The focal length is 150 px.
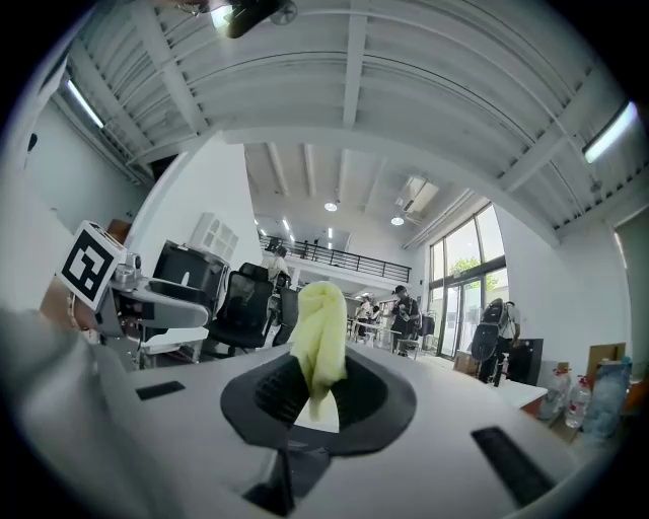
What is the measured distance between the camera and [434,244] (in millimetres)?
5676

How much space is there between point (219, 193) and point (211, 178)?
1.188ft

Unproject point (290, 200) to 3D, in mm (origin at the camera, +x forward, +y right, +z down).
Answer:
(6655, -1581, -3001)

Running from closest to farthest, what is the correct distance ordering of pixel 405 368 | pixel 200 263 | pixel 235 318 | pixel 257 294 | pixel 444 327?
1. pixel 405 368
2. pixel 200 263
3. pixel 235 318
4. pixel 257 294
5. pixel 444 327

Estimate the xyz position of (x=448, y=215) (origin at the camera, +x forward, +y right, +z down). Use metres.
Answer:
(4.247, 4.235, -1.700)

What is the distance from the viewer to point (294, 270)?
6454mm

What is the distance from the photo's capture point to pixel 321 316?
0.091m

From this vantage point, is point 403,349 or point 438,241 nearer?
point 403,349

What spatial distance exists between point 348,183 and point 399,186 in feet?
6.171

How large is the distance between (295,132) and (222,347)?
216.9cm

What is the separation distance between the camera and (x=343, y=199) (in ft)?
20.780

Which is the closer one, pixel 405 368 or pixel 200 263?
pixel 405 368

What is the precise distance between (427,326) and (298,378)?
20.312ft

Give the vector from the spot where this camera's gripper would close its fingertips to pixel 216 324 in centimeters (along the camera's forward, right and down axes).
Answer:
(101.4, -93.7, 46.9)

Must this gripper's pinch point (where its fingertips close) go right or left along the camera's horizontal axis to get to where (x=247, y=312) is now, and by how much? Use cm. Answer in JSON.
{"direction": "left", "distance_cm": 80.6}

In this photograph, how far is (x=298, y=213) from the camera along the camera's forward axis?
6.566 meters

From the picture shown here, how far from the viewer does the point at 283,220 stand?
21.683 feet

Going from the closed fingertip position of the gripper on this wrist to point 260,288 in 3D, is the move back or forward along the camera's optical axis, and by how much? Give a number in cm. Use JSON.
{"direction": "forward", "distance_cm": 155.1}

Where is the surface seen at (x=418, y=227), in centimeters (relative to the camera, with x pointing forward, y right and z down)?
(607.6, 415.7, -166.9)

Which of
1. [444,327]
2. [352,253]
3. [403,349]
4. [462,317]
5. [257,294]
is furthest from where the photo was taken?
[352,253]

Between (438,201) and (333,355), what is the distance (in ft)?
21.311

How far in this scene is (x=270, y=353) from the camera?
0.077m

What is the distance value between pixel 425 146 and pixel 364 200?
17.269ft

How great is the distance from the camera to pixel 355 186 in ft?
17.830

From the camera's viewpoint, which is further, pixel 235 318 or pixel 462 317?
pixel 462 317

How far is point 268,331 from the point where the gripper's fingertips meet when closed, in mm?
1464

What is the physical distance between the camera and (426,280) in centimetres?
549.0
